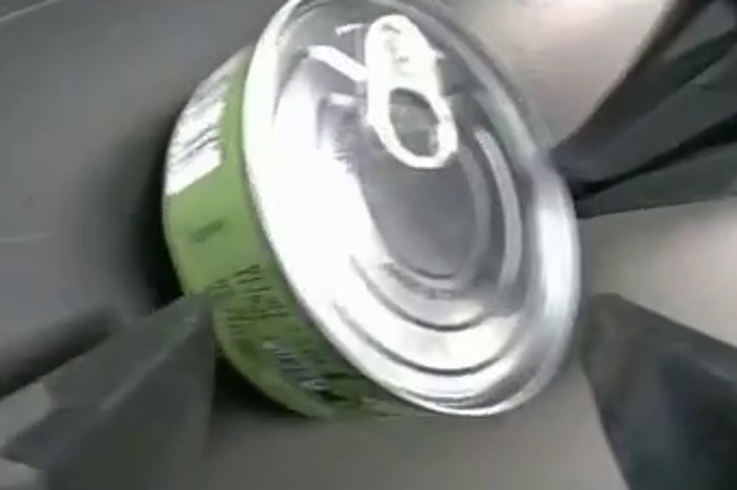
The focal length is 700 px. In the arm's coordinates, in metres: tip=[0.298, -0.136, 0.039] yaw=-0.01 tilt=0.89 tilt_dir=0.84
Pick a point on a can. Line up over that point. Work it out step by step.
Can: pixel (376, 204)
Where the gripper would land: (362, 327)
Error right in the picture ≈ 0.007 m
Error up in the picture ≈ 0.023 m
Picture right, in the arm's axes = (cos(yaw), sin(yaw)) = (cos(-0.01), sin(-0.01)) = (1.000, -0.010)
Picture up, in the arm's axes = (-sin(yaw), cos(yaw)) = (0.010, 1.000)
Move = error right × picture right + error up × picture up = 0.007 × (1.000, -0.010) + 0.023 × (0.010, 1.000) = (0.007, 0.023) m
Goal = tip + move = (0.298, -0.136) + (0.007, 0.023) = (0.305, -0.113) m
Distance to move = √(0.007² + 0.023²) = 0.024 m
Lined up before the move (within 0.02 m)? 0.024 ≥ 0.02, so no
